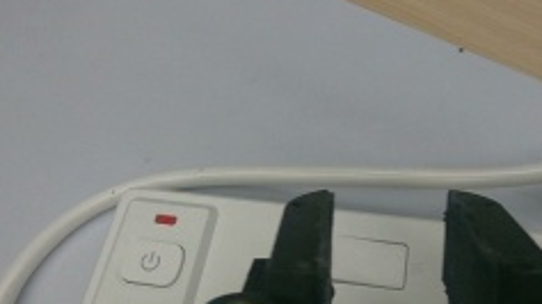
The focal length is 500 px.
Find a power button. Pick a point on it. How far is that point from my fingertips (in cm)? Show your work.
Where the fingertips would meet: at (383, 231), depth ≈ 11.2 cm
Power button: at (152, 266), depth ≈ 14.4 cm
Forward = object depth − fingertip depth = 14.4 − 11.2 = 3.2 cm
Right of the fingertips ≈ -6.5 cm
Down from the fingertips ≈ 1.2 cm
Total distance = √(forward² + right² + down²) = √(3.2² + (-6.5)² + 1.2²) = 7.3 cm
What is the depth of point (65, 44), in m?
0.221
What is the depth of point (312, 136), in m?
0.194
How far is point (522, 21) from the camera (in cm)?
24.4
